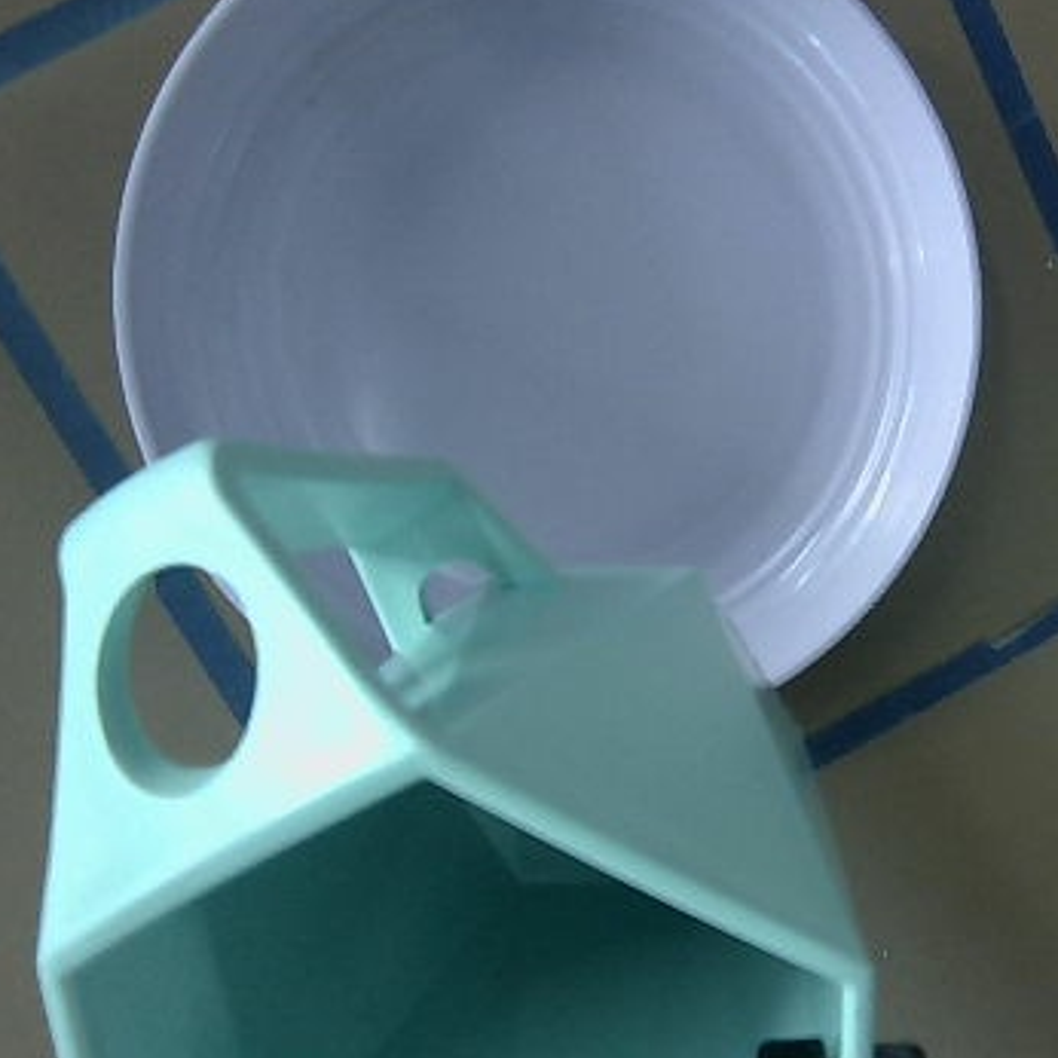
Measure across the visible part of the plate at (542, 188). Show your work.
Actual size: about 19.2 cm
Edges: (168, 80), (974, 371)
Apparent size = sqrt((974 - 168)^2 + (371 - 80)^2) = 857 px
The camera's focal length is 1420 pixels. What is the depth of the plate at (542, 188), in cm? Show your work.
Depth = focal length * actual size / apparent size = 1420 * 19.2 / 857 = 31.8 cm
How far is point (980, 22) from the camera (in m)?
0.348
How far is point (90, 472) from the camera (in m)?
0.337
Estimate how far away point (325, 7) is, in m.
0.310
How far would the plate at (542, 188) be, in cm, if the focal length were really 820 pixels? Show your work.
Depth = focal length * actual size / apparent size = 820 * 19.2 / 857 = 18.4 cm
